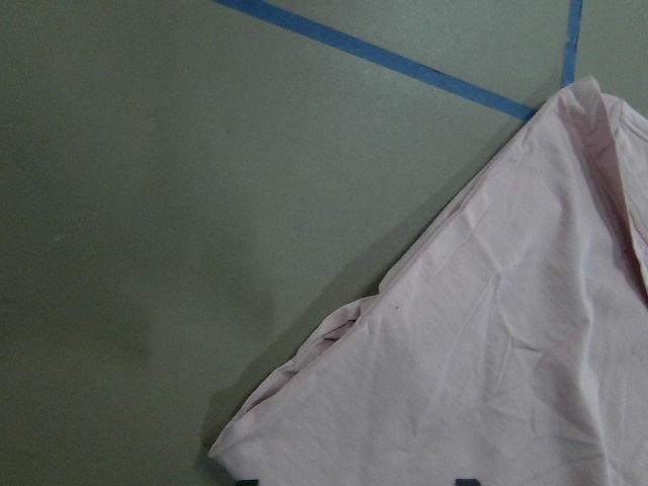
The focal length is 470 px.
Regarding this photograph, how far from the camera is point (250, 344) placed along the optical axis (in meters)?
0.230

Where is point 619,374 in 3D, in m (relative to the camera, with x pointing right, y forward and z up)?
(0.188, 0.300, -0.082)

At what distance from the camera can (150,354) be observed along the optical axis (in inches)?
8.49

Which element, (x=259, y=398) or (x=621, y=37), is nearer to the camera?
(x=259, y=398)

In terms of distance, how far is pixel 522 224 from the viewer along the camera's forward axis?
0.274 meters

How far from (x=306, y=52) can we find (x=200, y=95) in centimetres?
6.0

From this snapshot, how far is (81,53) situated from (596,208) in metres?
0.300

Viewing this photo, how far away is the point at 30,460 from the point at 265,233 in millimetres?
141

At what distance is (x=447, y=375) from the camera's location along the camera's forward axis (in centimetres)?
25.3

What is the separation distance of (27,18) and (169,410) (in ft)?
0.612

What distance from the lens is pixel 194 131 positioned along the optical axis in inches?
8.91

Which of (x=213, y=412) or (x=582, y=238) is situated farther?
(x=582, y=238)

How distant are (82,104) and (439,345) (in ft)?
0.683

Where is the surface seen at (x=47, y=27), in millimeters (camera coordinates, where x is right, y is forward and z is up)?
(-124, 209, 97)

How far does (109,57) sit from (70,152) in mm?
48

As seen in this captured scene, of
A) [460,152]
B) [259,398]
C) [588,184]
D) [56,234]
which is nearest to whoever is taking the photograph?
[56,234]

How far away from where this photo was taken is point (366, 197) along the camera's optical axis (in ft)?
0.828

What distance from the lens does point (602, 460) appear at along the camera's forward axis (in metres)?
0.293

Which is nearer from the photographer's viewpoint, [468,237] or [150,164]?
[150,164]

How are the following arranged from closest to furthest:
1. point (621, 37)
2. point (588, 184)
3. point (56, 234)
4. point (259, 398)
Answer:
point (56, 234) → point (259, 398) → point (588, 184) → point (621, 37)

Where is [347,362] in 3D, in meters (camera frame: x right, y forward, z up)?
(0.011, 0.231, -0.058)

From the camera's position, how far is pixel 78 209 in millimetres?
209

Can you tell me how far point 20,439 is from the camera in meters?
0.198
